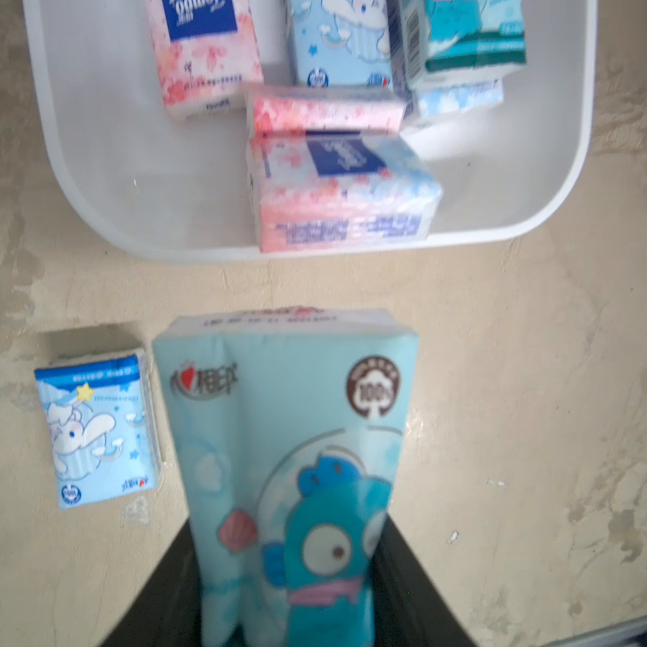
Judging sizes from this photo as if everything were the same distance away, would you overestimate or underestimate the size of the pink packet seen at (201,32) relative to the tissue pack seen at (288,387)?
underestimate
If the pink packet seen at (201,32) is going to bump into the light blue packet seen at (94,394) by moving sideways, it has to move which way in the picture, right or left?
left
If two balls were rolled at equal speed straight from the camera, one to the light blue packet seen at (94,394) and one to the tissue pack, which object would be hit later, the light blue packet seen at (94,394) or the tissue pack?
the light blue packet
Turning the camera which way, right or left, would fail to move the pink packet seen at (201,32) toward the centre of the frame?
right
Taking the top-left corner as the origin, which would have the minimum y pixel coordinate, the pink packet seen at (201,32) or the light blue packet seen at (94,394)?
the pink packet
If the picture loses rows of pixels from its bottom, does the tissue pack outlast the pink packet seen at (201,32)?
no
